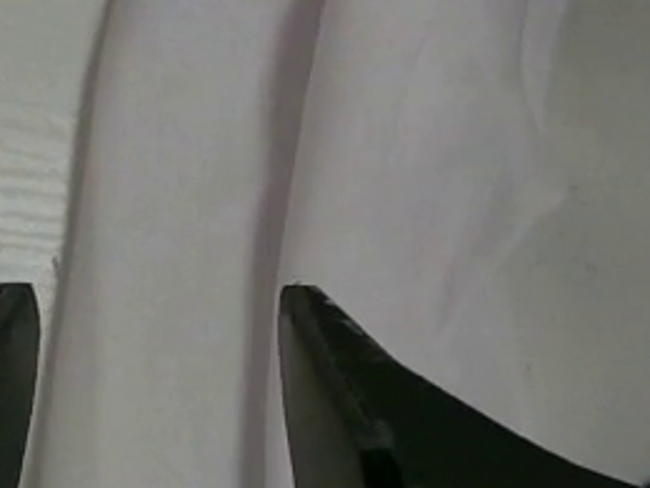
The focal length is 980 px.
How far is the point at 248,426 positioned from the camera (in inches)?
10.44

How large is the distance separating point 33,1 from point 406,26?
0.431ft

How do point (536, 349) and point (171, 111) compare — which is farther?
point (536, 349)

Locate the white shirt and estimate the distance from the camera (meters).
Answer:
(406, 86), 0.320 meters

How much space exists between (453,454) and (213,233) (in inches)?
7.36

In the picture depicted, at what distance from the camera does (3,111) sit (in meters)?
0.231

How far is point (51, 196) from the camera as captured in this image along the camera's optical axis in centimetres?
23.6

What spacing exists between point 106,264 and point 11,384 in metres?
0.115

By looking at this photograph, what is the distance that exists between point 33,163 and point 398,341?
12.5 cm

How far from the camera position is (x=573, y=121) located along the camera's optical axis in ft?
1.222

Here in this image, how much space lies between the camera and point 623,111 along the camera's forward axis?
393mm

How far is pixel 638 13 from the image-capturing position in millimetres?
410

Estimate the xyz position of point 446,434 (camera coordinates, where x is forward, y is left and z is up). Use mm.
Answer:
(90, -10, -17)

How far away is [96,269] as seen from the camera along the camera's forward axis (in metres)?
0.241

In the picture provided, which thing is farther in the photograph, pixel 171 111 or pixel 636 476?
pixel 636 476

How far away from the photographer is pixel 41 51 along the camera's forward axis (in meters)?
0.239

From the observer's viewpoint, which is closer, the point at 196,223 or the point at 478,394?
the point at 196,223

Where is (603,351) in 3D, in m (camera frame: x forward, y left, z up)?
(0.365, -0.097, -0.038)
